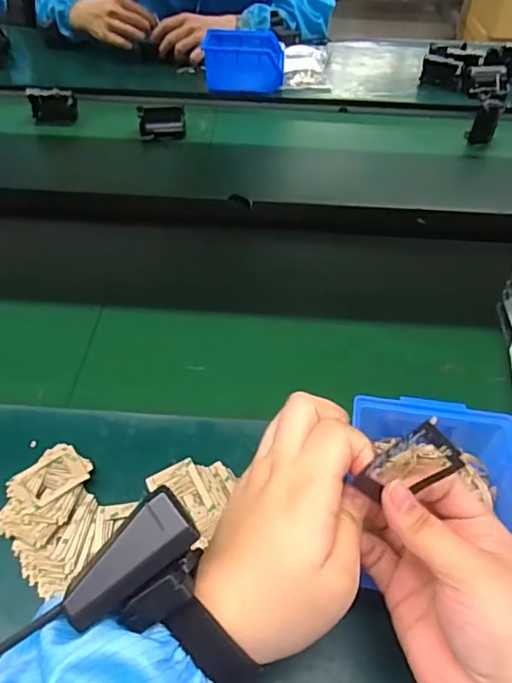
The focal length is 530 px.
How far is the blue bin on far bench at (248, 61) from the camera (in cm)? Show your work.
Endpoints: (204, 61), (284, 61)
Actual size ≈ 14.0 cm
Apparent size = 284 - 204 = 80 px
Depth = focal length × actual size / apparent size = 530 × 14.0 / 80 = 92.8 cm
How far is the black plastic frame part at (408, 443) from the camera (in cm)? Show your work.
Endpoints: (364, 495), (449, 439)
Actual size ≈ 5.2 cm
Apparent size = √((449 - 364)² + (495 - 439)²) = 102 px
Depth = focal length × actual size / apparent size = 530 × 5.2 / 102 = 27.0 cm
